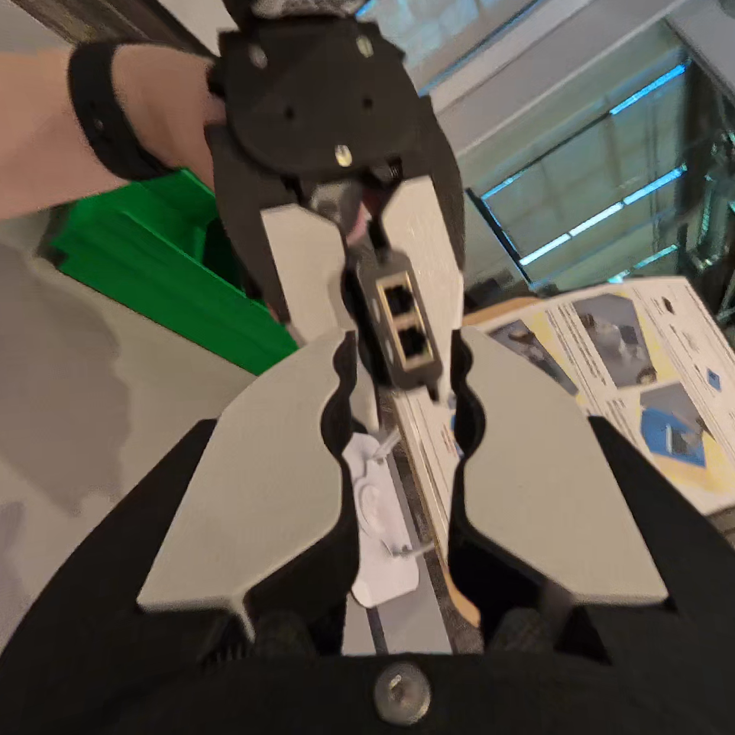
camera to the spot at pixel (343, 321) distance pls about 184mm
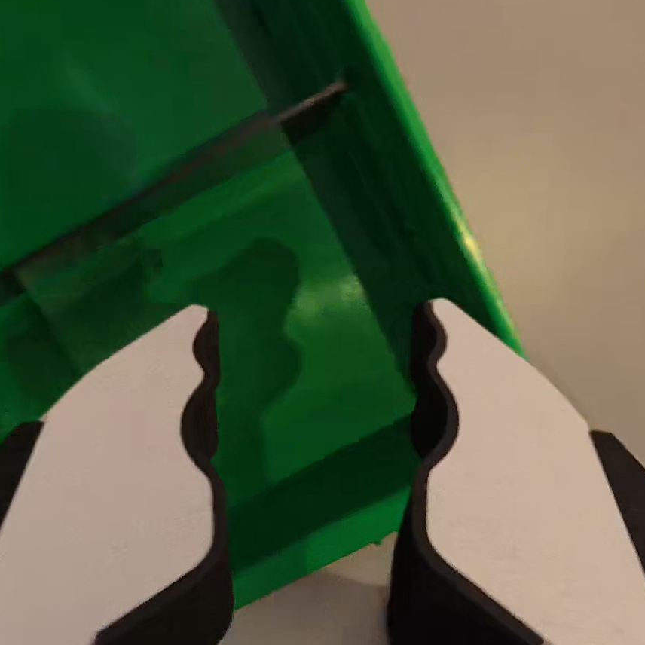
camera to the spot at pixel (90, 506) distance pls about 77mm
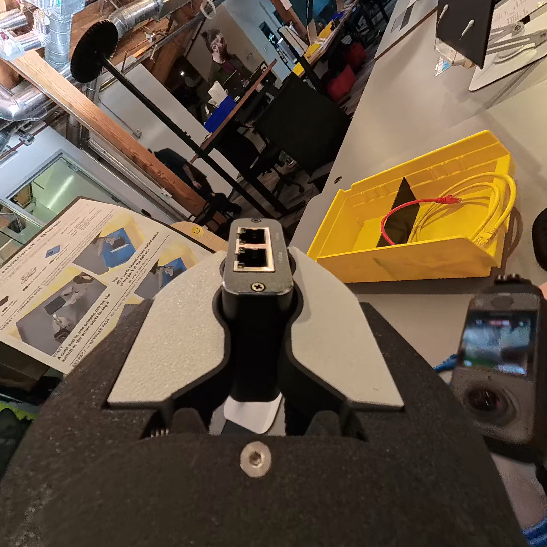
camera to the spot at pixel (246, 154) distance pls about 3004mm
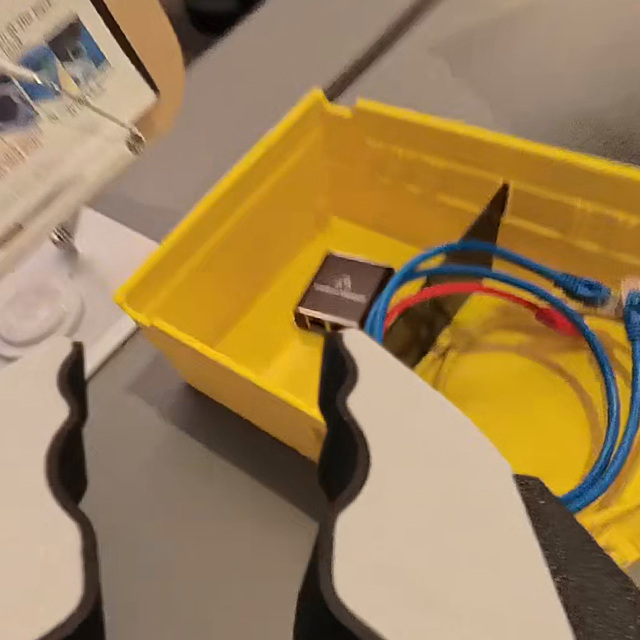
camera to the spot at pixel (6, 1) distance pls about 360mm
